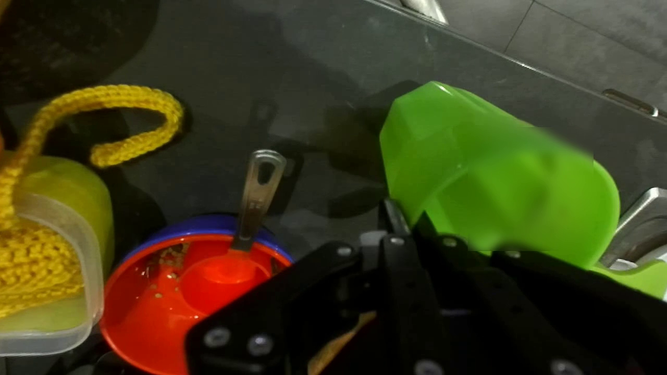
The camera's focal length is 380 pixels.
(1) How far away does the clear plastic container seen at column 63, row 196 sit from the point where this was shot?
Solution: I'd say 20.2 centimetres.
